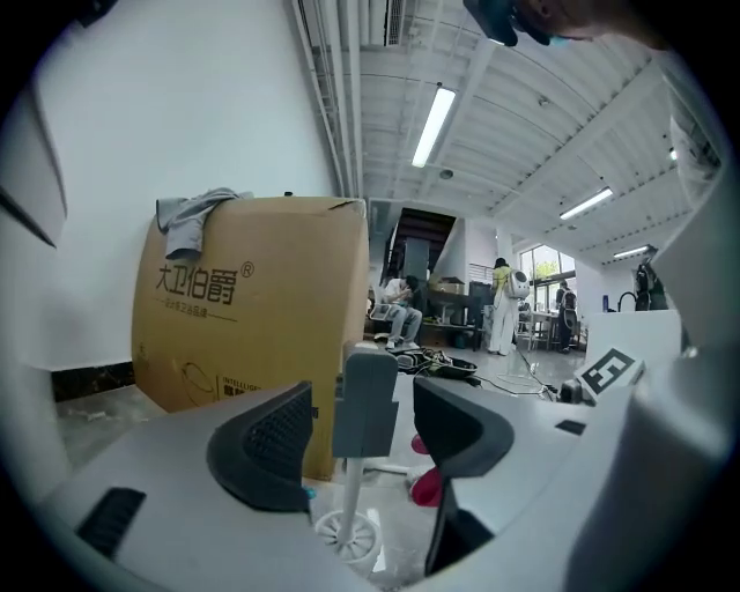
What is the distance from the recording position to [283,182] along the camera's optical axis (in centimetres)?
124.8

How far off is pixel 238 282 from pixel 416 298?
9.242 ft

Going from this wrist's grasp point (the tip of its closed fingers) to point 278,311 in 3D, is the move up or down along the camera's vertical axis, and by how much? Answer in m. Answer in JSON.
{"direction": "up", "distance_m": 0.029}

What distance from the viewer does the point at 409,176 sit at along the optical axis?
9.006 ft

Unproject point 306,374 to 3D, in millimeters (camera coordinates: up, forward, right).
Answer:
(-150, 325, -118)

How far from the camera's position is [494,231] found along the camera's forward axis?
3.555 metres

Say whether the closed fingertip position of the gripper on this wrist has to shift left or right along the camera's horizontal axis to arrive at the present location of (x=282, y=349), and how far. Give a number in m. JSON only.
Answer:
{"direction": "left", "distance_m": 0.175}

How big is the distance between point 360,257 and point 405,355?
3.523 feet

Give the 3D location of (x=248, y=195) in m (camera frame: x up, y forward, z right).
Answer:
(0.321, 0.436, -0.365)

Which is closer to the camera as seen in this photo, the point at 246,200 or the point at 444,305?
the point at 246,200

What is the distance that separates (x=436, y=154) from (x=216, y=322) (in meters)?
3.082

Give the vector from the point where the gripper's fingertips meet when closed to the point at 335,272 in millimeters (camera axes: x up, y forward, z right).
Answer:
(107, 229, -67)

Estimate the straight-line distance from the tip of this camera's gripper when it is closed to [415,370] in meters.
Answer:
1.222

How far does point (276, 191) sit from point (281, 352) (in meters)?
1.407

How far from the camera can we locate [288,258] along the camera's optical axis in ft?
1.098

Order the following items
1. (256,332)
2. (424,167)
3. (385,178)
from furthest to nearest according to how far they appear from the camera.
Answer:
(385,178) → (424,167) → (256,332)

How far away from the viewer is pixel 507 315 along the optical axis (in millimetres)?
2422

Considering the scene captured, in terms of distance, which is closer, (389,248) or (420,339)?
(420,339)

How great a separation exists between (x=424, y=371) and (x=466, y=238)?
3294 mm

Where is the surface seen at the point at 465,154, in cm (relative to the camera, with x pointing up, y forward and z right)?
(219.9, 198.5, 150.5)

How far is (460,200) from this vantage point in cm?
308.6

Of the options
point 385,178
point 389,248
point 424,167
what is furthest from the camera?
point 389,248

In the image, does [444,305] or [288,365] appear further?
[444,305]

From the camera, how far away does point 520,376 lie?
1.161 metres

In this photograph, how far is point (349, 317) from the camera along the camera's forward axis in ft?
1.156

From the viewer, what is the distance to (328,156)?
2.177 meters

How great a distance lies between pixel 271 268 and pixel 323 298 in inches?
5.02
